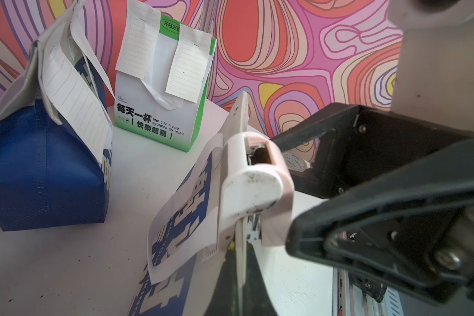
How far does the standing blue bag at (39, 173) sit from the green bag at (159, 108)? 0.262 m.
